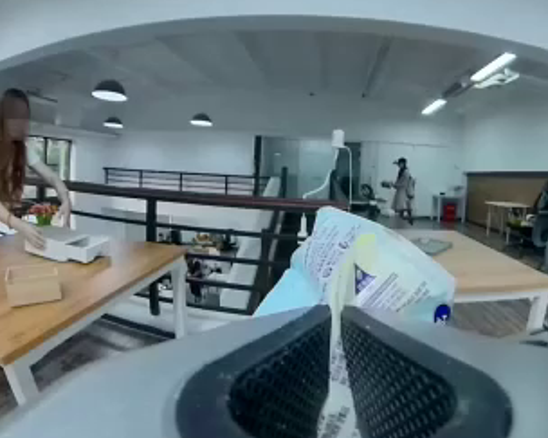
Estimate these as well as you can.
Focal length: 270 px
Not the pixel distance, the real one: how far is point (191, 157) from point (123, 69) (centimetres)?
268
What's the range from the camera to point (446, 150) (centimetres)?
529
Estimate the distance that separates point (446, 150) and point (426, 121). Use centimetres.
84
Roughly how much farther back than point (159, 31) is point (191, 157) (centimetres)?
485
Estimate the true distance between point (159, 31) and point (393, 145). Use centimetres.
528
